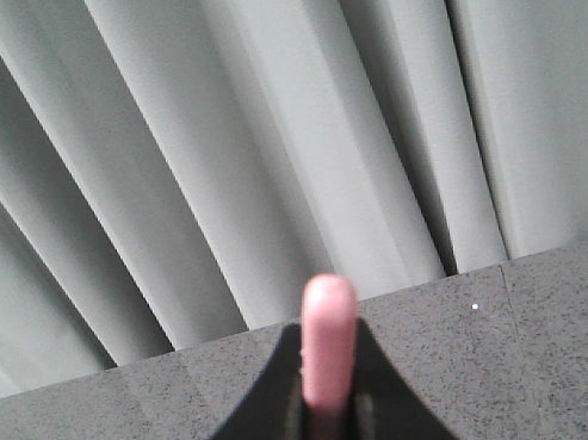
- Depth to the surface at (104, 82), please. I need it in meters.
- 0.494 m.
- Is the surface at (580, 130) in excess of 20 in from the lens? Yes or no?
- No.
